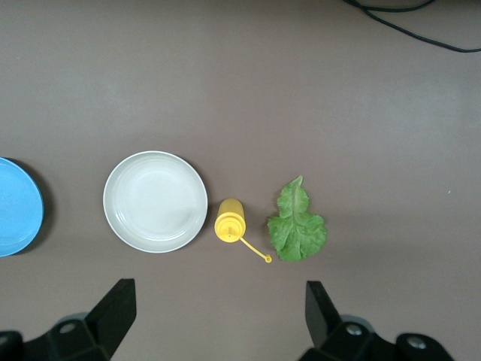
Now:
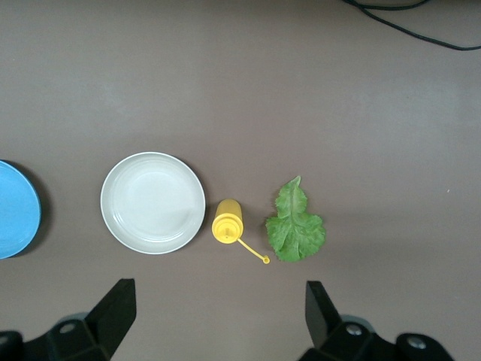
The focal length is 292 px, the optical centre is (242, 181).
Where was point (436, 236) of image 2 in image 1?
[436, 237]
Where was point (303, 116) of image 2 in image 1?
[305, 116]
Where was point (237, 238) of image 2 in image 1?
[240, 237]
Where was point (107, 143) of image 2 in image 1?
[110, 141]
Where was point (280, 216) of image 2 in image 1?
[282, 216]
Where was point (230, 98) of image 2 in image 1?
[233, 98]
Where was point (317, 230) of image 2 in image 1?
[318, 230]
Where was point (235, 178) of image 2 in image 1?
[237, 178]
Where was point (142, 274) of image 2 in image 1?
[144, 273]
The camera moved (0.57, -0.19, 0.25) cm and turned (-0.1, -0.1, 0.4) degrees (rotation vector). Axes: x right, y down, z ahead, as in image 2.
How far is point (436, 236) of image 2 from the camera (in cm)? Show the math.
Match in image 1: (436, 237)
Lens distortion: small
With the camera's turn undone = (436, 237) rotated by (0.1, 0.1, -0.4) degrees = (437, 235)
Disparity in x = 437 - 436 = 1 px, too small to triangulate
Depth by eye ≈ 60.0 cm
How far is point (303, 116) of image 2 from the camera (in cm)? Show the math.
Match in image 1: (305, 116)
Lens distortion: small
With the camera's turn undone = (305, 116) rotated by (0.1, 0.1, -0.4) degrees = (305, 115)
Disparity in x = 305 - 303 = 2 px, too small to triangulate
Depth by eye ≈ 56.3 cm
